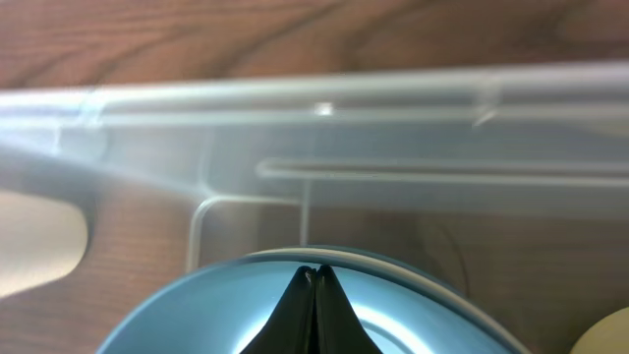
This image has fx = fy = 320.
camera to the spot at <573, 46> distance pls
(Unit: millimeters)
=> 171
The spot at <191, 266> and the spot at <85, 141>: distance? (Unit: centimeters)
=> 13.2
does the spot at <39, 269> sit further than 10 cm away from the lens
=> Yes.
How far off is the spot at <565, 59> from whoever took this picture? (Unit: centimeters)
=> 17.1
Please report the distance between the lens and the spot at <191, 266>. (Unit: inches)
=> 8.1
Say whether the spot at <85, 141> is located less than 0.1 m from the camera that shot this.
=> No.
